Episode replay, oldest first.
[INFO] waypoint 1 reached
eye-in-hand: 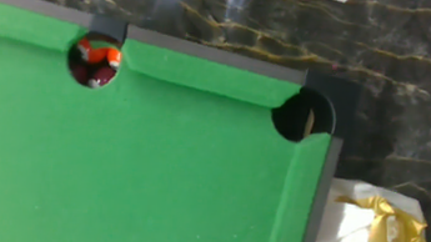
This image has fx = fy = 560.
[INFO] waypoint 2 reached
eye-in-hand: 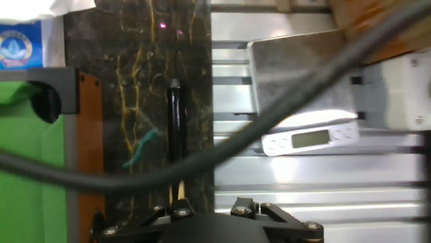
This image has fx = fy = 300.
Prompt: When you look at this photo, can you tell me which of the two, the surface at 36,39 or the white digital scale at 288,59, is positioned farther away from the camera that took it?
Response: the white digital scale at 288,59

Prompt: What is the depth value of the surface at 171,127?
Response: about 12.7 inches

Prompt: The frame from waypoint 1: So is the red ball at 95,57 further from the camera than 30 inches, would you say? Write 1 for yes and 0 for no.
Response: 0

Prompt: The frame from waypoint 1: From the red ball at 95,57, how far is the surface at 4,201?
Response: about 4.6 inches

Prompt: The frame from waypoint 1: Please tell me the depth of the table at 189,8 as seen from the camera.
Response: about 17.1 inches

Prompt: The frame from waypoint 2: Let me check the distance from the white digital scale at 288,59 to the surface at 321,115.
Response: about 2.7 inches

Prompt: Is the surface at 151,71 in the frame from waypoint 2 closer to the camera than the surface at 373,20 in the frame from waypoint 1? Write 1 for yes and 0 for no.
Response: 1

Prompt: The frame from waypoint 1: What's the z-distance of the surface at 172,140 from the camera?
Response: about 14.9 inches

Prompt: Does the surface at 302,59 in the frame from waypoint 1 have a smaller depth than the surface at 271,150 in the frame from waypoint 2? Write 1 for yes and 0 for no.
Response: 0

